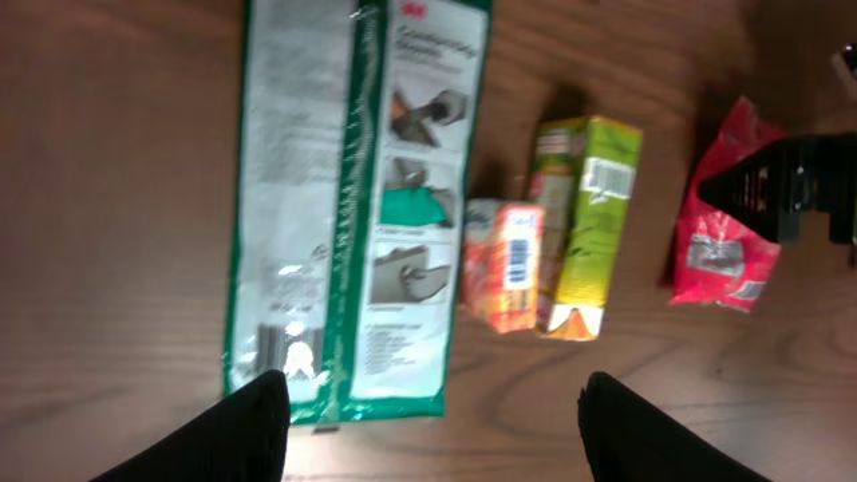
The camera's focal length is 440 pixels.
how much the gripper must go left-right, up-down and front-back for touching the bag @ [364, 66]? Answer in mm. left by 36 millimeters, up by 54 millimeters, forward by 186 millimeters
Please report the distance between the fingertips and the wider red plastic pouch. Answer in mm. 344 millimeters
